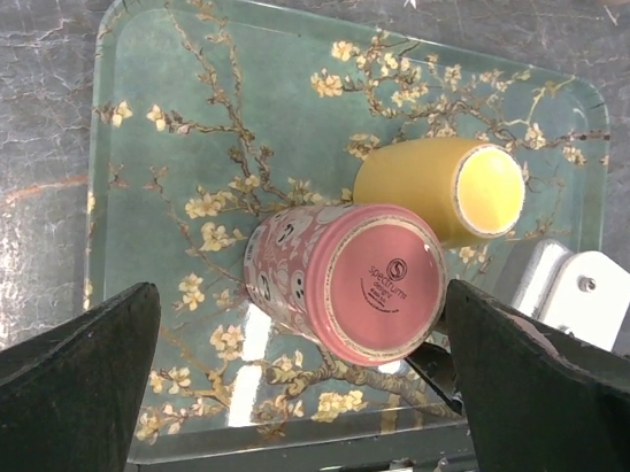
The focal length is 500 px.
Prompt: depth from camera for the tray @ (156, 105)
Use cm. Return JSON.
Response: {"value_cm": 31.8}

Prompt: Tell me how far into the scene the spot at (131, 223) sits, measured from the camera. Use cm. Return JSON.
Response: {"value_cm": 31.7}

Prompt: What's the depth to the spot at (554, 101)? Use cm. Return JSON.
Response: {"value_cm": 45.8}

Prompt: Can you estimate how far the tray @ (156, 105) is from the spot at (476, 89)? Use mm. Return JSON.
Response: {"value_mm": 263}

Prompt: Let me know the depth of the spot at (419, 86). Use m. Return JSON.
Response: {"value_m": 0.398}

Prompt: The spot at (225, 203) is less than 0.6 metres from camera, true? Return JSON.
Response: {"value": true}

